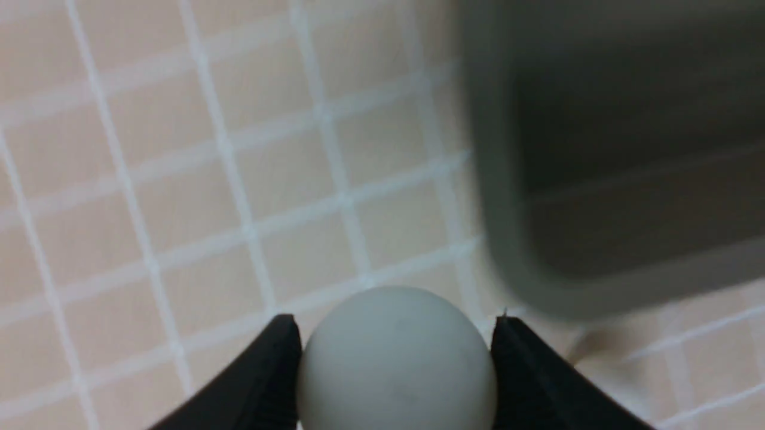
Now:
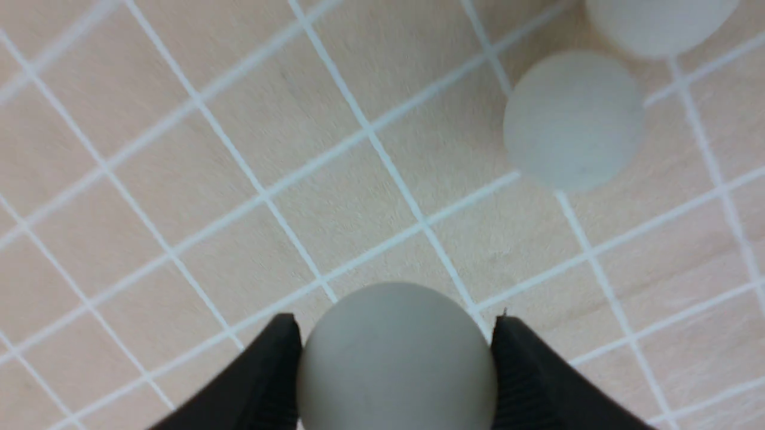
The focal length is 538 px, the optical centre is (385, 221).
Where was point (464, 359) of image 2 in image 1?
moved
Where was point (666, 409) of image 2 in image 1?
out of view
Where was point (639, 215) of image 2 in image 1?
out of view
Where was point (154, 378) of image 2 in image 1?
out of view
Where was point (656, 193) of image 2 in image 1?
out of view
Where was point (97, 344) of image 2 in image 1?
out of view
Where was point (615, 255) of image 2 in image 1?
out of view
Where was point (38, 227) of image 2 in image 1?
out of view
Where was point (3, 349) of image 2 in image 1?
out of view
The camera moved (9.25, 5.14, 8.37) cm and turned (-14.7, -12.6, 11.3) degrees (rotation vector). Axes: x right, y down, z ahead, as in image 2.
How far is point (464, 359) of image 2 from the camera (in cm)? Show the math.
Same point in image 1: it moved, so can't triangulate
Depth ≈ 9.8 cm
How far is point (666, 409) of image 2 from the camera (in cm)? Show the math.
Same point in image 1: out of view, so can't triangulate
Depth ≈ 21.5 cm
